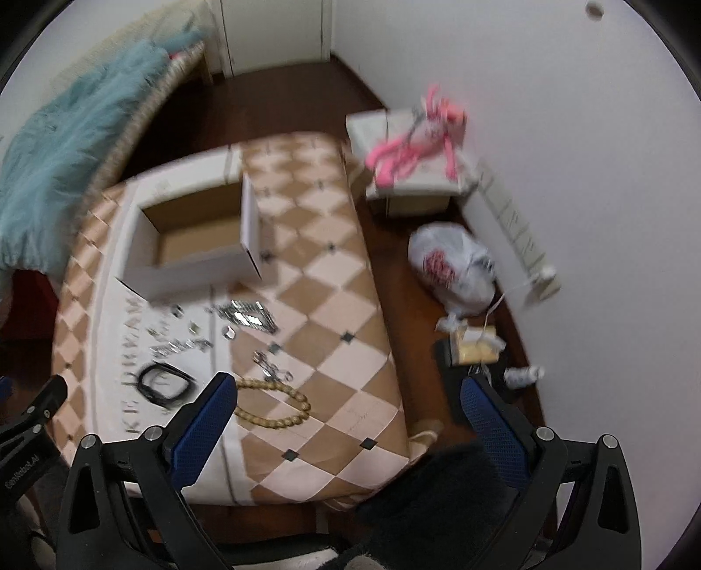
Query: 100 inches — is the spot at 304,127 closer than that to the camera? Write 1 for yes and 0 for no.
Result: 1
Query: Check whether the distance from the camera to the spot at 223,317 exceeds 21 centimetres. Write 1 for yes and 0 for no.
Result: 1
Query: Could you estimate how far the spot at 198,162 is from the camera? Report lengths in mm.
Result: ~421 millimetres
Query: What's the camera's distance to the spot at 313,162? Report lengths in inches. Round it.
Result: ~16 inches
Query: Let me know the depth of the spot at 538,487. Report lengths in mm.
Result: ~41 millimetres
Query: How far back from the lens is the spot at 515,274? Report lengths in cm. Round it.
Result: ~66 centimetres
